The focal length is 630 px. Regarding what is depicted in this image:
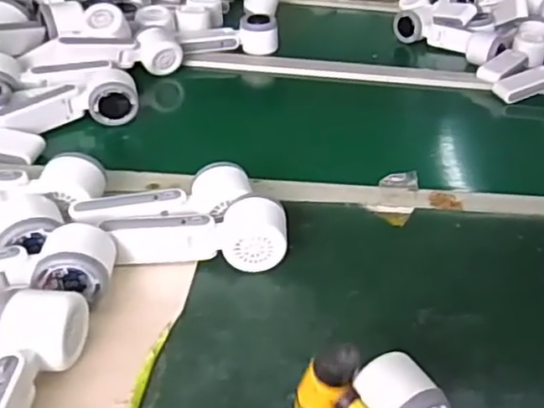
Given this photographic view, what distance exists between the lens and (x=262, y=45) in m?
1.027

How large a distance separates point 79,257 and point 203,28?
0.586 m

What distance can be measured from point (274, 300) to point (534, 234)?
284 mm

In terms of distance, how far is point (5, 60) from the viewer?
862mm

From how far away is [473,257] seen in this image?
2.008 ft

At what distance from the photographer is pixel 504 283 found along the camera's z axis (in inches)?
22.84

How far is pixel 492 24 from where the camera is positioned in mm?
1076

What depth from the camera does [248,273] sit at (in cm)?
61.5

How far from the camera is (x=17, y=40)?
90.2 centimetres

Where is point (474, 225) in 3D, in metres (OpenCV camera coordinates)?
(0.219, 0.024, 0.656)

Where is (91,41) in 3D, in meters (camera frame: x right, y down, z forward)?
(-0.249, -0.232, 0.927)

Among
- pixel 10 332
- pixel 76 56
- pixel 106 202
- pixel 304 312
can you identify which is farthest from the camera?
pixel 76 56

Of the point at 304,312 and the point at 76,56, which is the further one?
the point at 76,56

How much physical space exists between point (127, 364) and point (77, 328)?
4.7cm

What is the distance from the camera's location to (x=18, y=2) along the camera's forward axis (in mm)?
970

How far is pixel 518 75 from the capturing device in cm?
94.0

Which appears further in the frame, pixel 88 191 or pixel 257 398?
pixel 88 191

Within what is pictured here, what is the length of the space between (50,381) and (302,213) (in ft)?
0.940

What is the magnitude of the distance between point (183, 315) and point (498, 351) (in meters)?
0.272

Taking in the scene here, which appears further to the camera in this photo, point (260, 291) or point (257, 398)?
point (260, 291)

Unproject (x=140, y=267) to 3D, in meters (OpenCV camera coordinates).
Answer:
(-0.117, 0.057, 0.614)

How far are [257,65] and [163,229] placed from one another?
1.608 ft

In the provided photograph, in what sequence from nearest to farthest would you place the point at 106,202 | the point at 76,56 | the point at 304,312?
the point at 304,312, the point at 106,202, the point at 76,56
